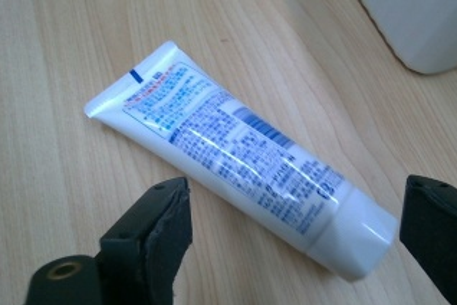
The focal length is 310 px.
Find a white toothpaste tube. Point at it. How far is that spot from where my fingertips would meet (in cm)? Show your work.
Where the fingertips would meet: at (294, 190), depth ≈ 11.2 cm
White toothpaste tube: at (165, 104), depth ≈ 15.4 cm
Ahead = object depth - fingertip depth = 15.4 - 11.2 = 4.2 cm
Right of the fingertips ≈ -6.0 cm
Down from the fingertips ≈ -4.0 cm
Straight-line distance = sqrt(ahead^2 + right^2 + down^2) = sqrt(4.2^2 + (-6.0)^2 + (-4.0)^2) = 8.3 cm
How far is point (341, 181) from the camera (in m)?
0.135
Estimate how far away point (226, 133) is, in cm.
14.1
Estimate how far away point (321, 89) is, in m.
0.192
